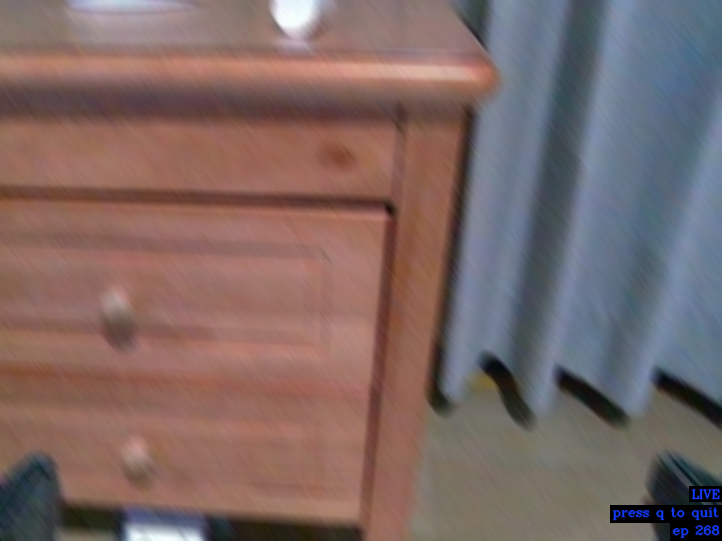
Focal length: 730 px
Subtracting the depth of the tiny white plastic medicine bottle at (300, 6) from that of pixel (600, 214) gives 35.1 cm.
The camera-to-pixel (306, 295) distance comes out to 51.1 cm.
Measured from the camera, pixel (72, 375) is 54.9 cm away.
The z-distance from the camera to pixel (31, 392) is 55.9 cm.
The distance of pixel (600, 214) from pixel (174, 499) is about 53.7 cm.
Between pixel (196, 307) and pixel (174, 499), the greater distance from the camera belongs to pixel (174, 499).
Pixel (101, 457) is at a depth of 59.2 cm.
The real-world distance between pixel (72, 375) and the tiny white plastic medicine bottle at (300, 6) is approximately 32.2 cm.
